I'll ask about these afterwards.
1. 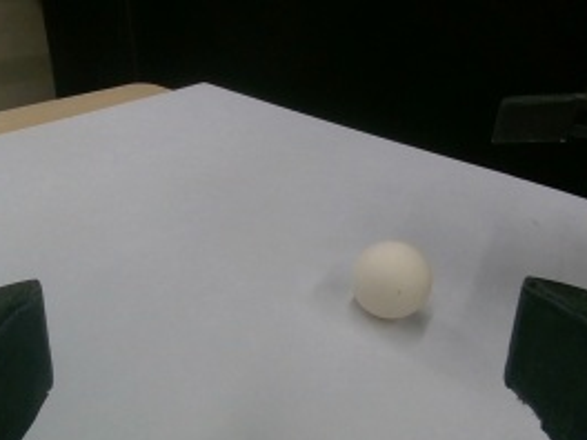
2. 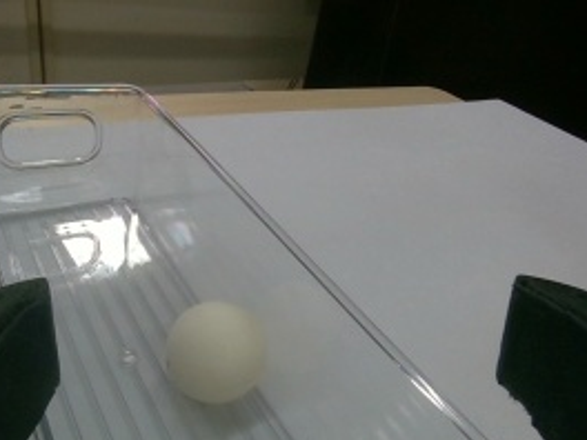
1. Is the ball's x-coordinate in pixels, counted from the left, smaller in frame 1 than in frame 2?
no
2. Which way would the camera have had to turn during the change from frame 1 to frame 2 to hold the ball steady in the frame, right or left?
left
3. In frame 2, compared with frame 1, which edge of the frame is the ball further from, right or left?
right
